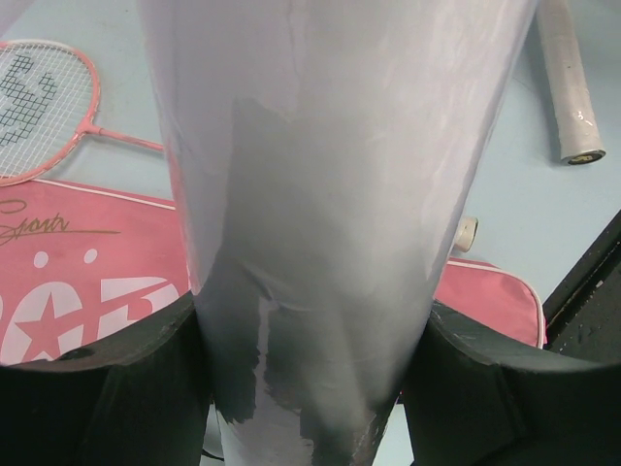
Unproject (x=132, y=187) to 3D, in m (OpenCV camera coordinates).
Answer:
(-0.197, -0.052, 0.410)

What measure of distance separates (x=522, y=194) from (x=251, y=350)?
32.8 cm

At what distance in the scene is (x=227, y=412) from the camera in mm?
109

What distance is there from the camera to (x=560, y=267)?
32.1 centimetres

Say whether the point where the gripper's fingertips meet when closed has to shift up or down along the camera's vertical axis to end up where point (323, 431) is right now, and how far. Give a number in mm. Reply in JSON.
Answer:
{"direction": "down", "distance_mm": 34}

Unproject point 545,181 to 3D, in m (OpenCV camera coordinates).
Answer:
(0.208, -0.049, 0.337)

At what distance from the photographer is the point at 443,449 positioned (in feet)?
0.288

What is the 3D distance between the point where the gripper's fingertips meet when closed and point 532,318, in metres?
0.232

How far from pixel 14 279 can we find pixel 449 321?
0.462 meters

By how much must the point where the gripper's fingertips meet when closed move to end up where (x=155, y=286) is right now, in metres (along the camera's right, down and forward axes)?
(-0.151, 0.032, 0.216)

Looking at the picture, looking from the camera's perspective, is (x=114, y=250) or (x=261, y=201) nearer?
(x=261, y=201)

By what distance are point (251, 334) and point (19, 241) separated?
44.2 cm

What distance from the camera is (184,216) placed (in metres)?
0.082

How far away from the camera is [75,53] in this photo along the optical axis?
464mm

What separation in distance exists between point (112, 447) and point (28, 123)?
0.510 m

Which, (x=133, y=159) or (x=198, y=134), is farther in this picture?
(x=133, y=159)

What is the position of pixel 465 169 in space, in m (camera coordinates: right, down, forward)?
(0.029, -0.013, 0.071)

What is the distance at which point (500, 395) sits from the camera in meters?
0.061

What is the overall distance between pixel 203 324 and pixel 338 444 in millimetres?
50

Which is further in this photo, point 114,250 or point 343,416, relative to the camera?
point 114,250

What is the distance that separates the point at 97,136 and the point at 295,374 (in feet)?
1.464

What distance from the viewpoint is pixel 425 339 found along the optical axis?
0.325 feet

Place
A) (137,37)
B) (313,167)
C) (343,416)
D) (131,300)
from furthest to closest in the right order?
(137,37) → (131,300) → (343,416) → (313,167)

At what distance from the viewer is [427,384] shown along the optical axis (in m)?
0.099

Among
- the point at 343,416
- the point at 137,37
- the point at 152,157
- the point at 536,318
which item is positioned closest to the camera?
the point at 343,416

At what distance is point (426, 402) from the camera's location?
100 mm

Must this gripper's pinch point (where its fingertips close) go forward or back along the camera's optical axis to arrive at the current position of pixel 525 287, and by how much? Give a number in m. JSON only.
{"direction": "forward", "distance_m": 0.152}
